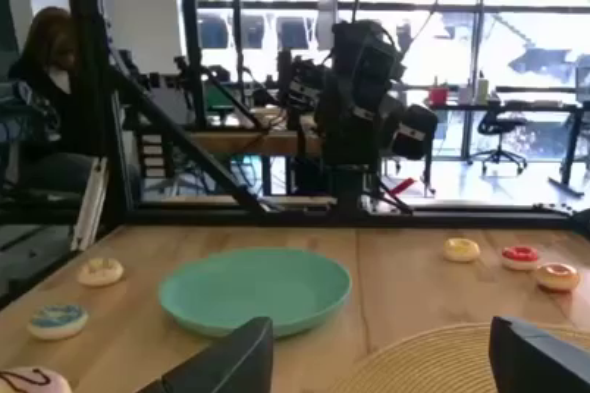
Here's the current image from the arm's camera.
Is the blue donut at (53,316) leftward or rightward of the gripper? Left.
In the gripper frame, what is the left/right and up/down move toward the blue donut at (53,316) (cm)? Move the gripper 28.8 centimeters left and 14.8 centimeters down.
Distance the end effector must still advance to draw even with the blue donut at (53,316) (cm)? The blue donut at (53,316): 30.5 centimeters.
